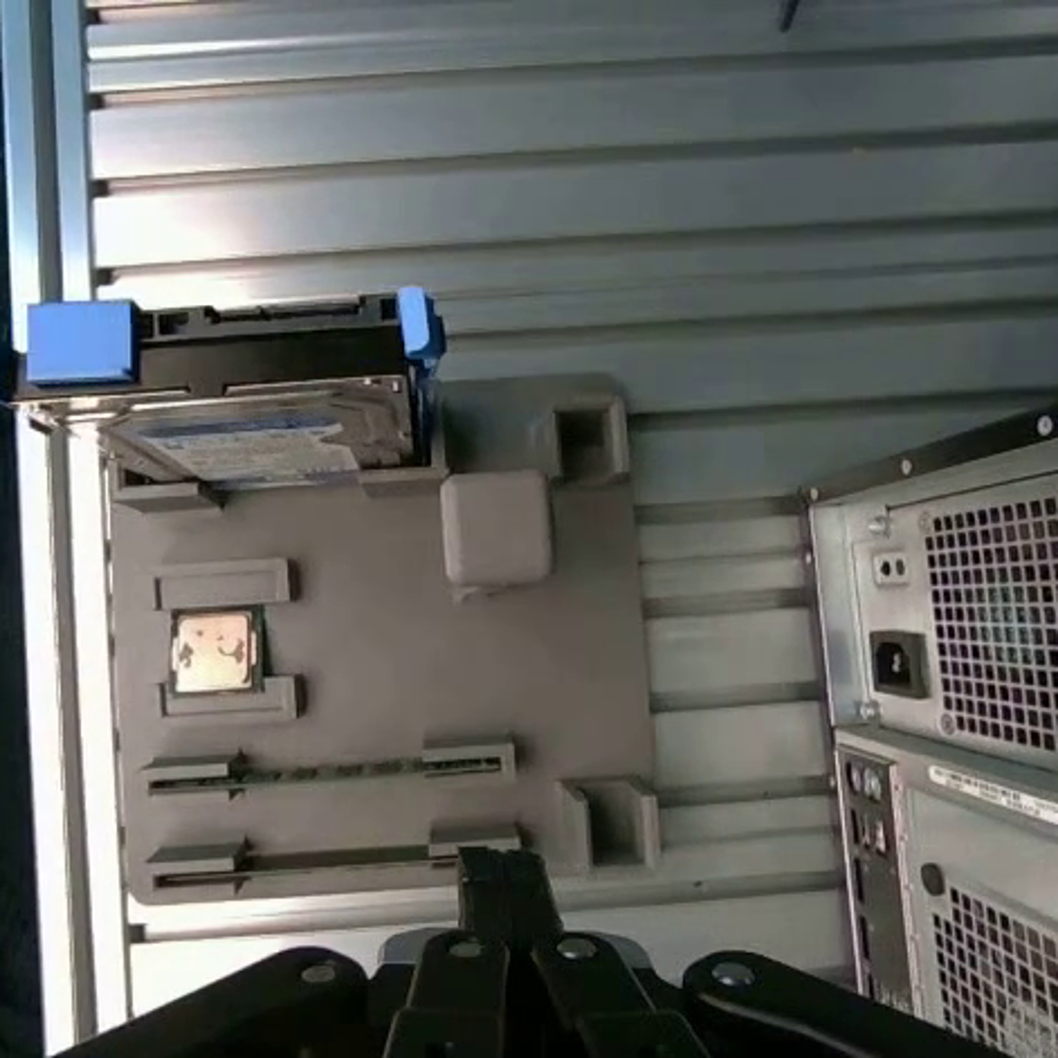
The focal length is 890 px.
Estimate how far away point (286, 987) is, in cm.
10.2
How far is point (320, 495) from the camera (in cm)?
36.8
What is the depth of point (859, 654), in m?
0.362
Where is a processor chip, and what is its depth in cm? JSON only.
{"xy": [212, 645], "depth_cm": 35.6}
